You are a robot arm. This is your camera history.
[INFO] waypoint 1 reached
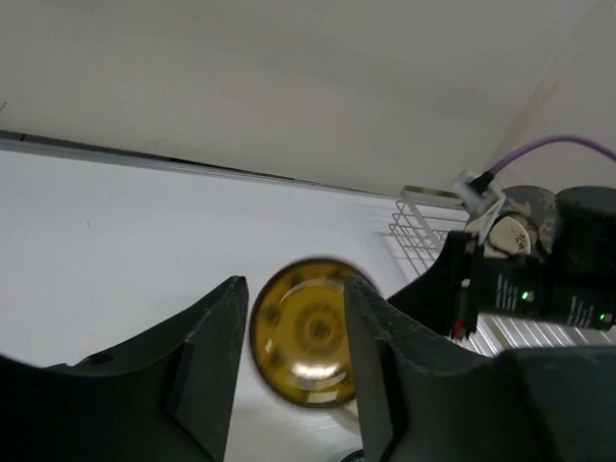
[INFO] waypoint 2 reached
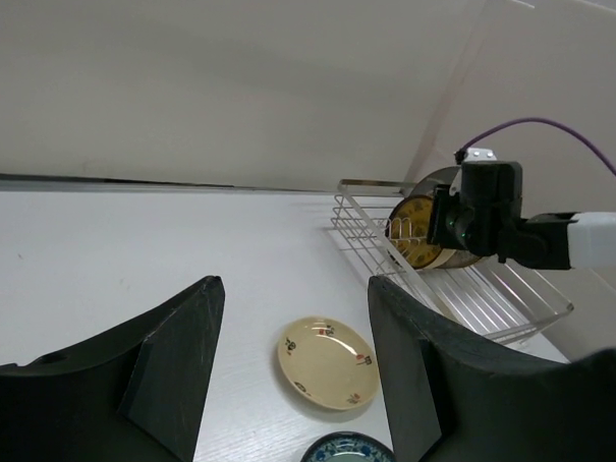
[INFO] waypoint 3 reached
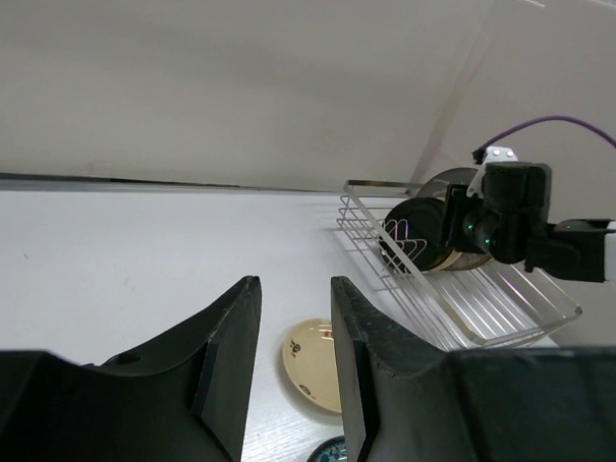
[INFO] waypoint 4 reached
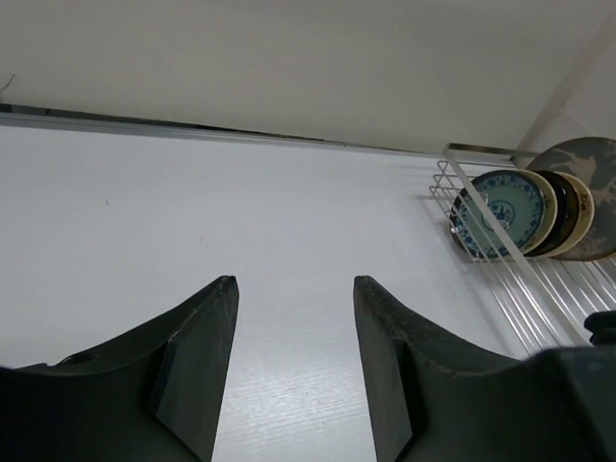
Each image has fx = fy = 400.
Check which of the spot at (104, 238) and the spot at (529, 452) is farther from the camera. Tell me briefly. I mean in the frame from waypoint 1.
My answer is the spot at (104, 238).
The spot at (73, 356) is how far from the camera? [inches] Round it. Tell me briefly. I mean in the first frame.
Around 16 inches.
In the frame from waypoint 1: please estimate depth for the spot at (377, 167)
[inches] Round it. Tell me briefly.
Looks like 36 inches.
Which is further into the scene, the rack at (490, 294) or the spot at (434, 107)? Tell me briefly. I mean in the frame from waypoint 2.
It's the spot at (434, 107).
